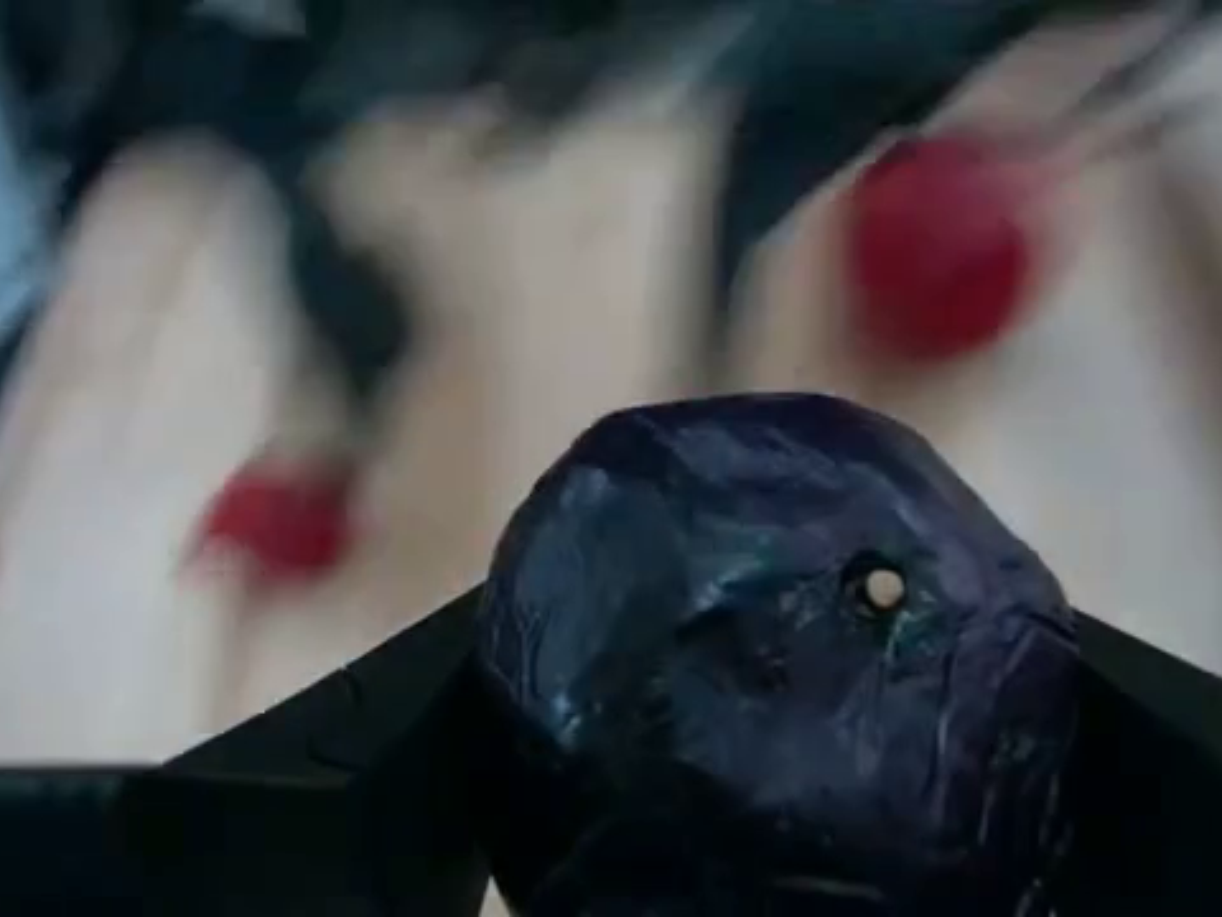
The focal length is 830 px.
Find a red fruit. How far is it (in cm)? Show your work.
Pixel: (940, 250)
Opposite edges: (935, 139), (944, 355)
Span in pixels = √((944 − 935)² + (355 − 139)²) = 216 px
Real span ≈ 7.6 cm
Distance from the camera = focal length × real span ÷ span in pixels = 830 × 7.6 ÷ 216 = 29.2 cm
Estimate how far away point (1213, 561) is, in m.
0.27
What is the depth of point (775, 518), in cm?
7.0
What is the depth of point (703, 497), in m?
0.07
